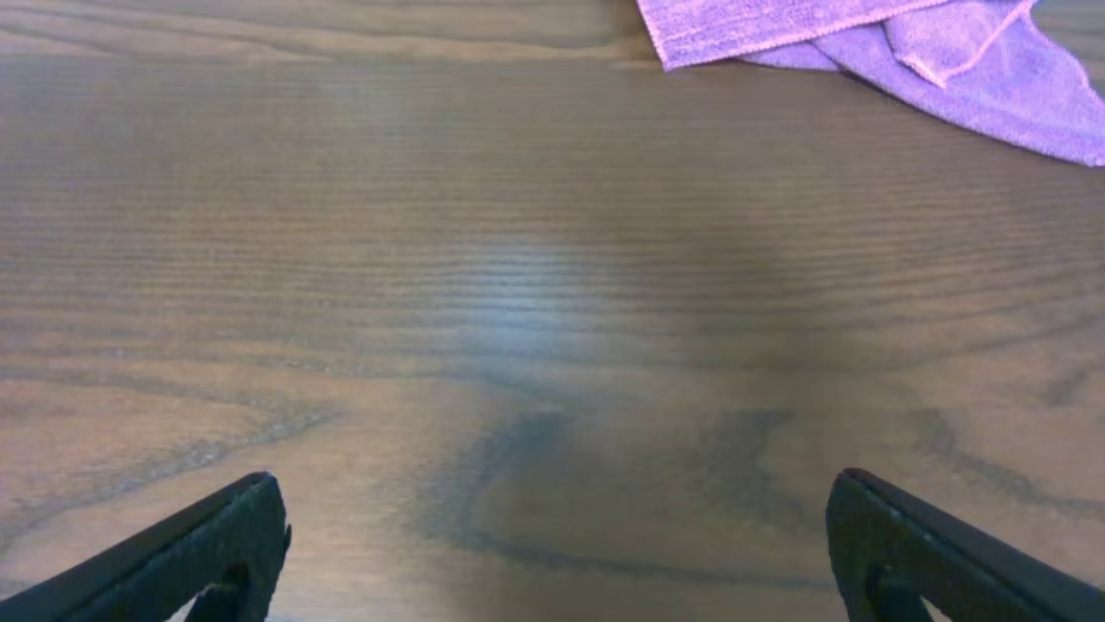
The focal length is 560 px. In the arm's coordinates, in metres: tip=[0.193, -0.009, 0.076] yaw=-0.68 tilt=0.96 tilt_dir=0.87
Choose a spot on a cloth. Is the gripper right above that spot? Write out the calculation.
Cloth: pixel (957, 54)
Where the gripper would land: (536, 567)
Offset right in the image: about 0.198 m
Offset up in the image: about 0.224 m
Image right, in the arm's axes = (cos(yaw), sin(yaw)) = (cos(-0.68), sin(-0.68)) = (0.778, -0.629)
Image up, in the arm's axes = (-sin(yaw), cos(yaw)) = (0.629, 0.778)
Move = offset right * image right + offset up * image up = 0.198 * (0.778, -0.629) + 0.224 * (0.629, 0.778) = (0.295, 0.050) m
Target = tip + move = (0.193, -0.009) + (0.295, 0.050) = (0.488, 0.041) m
Distance to move = sqrt(0.295^2 + 0.050^2) = 0.299 m
Lined up (within 0.02 m)? 0.299 >= 0.02, so no
